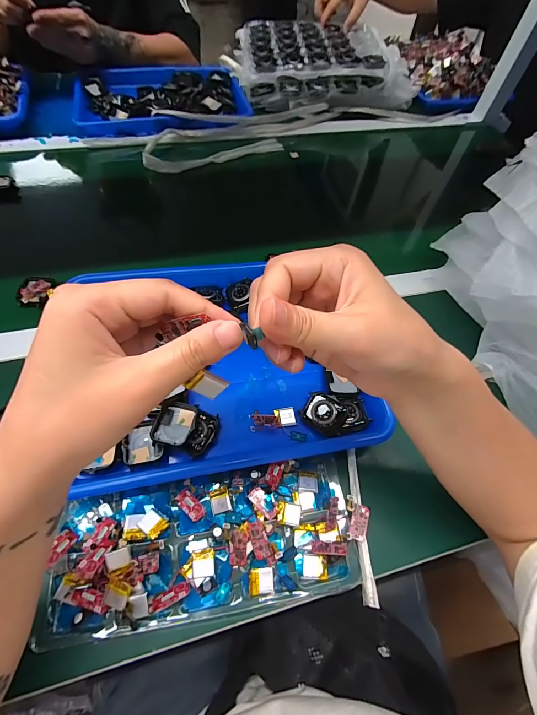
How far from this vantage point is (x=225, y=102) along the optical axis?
0.667m

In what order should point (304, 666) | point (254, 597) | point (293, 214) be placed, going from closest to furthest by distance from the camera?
1. point (254, 597)
2. point (304, 666)
3. point (293, 214)

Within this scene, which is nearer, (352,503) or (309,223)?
(352,503)

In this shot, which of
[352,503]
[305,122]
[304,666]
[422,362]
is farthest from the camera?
[305,122]

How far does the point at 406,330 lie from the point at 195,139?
64.8 cm

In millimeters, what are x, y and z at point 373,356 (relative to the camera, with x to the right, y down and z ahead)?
(51, 0, 167)

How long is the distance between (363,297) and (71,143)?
0.683m

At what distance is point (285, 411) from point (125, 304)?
0.229 metres

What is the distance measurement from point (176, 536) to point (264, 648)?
0.630 ft

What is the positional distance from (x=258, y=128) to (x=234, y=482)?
2.137 ft

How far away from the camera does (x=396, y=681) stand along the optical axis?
333mm

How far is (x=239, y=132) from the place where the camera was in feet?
2.135

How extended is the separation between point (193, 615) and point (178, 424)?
15.3 cm

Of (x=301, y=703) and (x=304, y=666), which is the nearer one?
(x=301, y=703)

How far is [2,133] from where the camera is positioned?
594mm

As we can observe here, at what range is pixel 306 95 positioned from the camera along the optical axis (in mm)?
686

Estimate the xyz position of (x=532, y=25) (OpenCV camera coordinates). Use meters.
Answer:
(0.479, -0.603, 0.619)

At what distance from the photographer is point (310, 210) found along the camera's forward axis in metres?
2.218

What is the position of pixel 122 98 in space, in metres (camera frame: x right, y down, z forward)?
(-0.274, -0.485, 0.640)

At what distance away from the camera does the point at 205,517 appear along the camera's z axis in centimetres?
30.3

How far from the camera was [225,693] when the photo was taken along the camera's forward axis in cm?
36.3

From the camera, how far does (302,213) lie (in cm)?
223.9

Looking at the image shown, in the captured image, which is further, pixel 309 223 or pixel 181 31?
pixel 309 223
